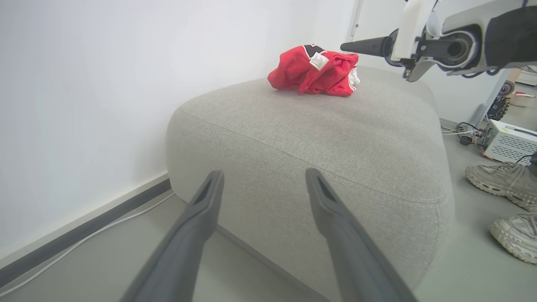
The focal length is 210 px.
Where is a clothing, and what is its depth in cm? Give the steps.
Location: (316, 70)
Opposite edges: (312, 93), (315, 45)
Apparent span = sqrt((315 - 312)^2 + (93 - 45)^2) = 48 px
Actual span: about 9.7 cm
Depth = focal length * actual span / apparent span = 210 * 9.7 / 48 = 42.4 cm
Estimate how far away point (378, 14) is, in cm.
130.5
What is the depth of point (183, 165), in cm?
44.4
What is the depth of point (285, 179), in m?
0.312
